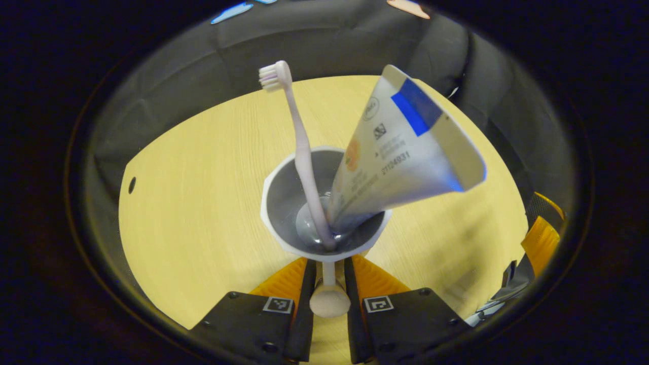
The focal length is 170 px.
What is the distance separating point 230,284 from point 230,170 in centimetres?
20.1

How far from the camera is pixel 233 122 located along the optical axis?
0.275 meters

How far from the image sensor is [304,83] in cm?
33.8

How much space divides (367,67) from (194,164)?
0.603 metres

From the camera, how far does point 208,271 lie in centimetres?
16.2

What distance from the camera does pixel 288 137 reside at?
0.843ft

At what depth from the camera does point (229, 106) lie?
303 mm

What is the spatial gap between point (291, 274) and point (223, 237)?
15.3 cm

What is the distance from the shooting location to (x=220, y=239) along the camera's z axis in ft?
0.616

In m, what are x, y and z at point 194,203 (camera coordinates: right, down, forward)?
(-0.220, 0.030, 0.205)

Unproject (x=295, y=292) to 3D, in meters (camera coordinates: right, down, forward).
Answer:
(-0.018, 0.070, 0.076)

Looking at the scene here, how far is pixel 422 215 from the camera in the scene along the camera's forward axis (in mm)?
199

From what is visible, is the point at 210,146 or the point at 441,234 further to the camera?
the point at 210,146

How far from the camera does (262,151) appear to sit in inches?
9.64

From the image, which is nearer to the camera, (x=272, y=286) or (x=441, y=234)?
(x=272, y=286)

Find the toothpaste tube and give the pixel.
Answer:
(401,161)

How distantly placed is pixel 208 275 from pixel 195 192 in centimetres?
15.7

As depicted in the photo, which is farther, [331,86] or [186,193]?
[331,86]
